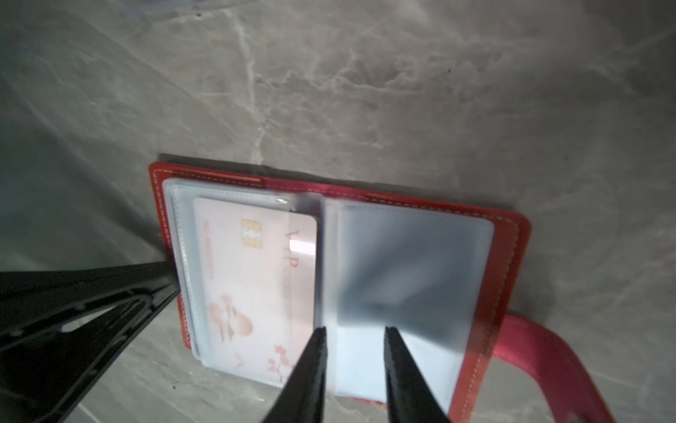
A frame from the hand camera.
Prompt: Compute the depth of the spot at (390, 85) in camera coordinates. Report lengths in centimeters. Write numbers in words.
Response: eight centimetres

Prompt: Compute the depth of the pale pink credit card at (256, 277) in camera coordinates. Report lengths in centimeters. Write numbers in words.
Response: eleven centimetres

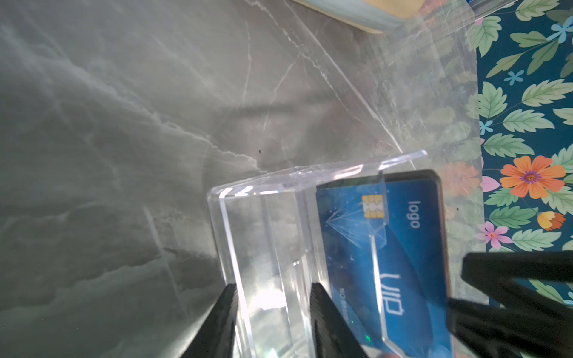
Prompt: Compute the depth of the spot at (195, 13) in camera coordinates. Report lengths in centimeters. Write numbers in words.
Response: ten centimetres

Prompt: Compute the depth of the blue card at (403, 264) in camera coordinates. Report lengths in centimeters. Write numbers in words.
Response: nine centimetres

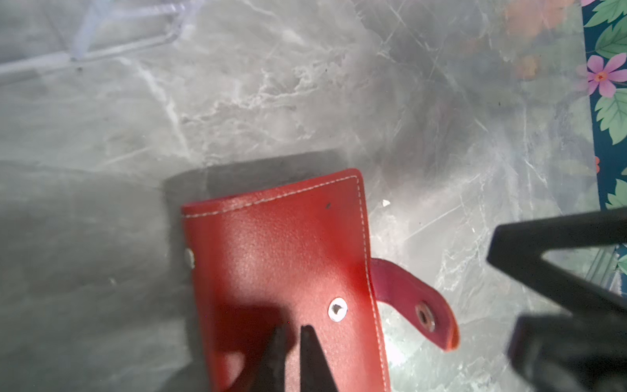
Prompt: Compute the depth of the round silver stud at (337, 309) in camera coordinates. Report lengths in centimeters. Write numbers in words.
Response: eleven centimetres

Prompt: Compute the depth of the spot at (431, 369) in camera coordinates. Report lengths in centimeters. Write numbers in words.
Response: eighteen centimetres

